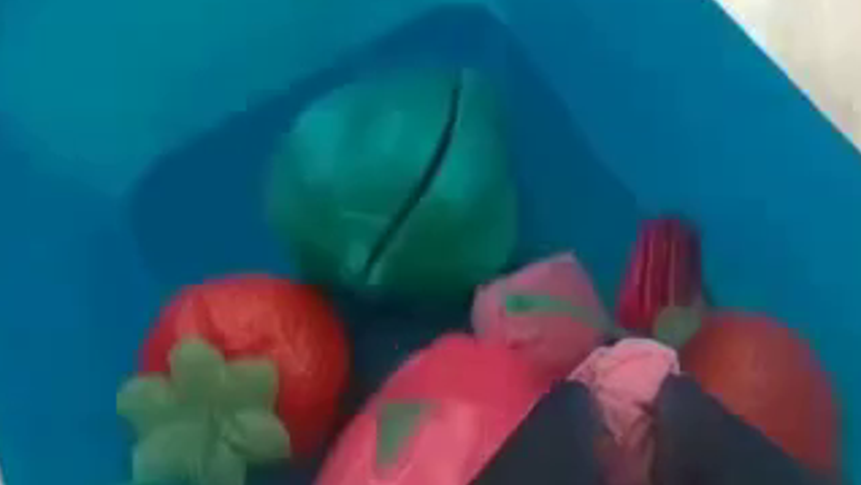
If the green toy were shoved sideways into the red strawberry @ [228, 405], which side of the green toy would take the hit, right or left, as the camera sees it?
left
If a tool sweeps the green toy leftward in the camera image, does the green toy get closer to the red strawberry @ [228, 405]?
yes
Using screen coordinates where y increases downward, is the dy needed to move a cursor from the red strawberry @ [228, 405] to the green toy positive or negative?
negative
